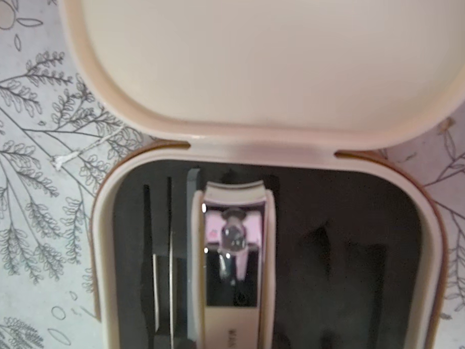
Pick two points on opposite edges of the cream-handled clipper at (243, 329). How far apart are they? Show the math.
Actual size ≈ 1.9 cm
Opposite edges: (197, 329), (271, 329)
Size in pixels = 271 - 197 = 74 px
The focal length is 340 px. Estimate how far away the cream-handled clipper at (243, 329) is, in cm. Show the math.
Distance = focal length · actual size / size in pixels = 340 · 1.9 / 74 = 8.7 cm
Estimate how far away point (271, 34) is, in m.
0.074
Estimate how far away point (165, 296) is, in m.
0.120
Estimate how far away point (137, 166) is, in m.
0.111
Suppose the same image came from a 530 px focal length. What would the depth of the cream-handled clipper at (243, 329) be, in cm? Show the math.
Distance = focal length · actual size / size in pixels = 530 · 1.9 / 74 = 13.6 cm
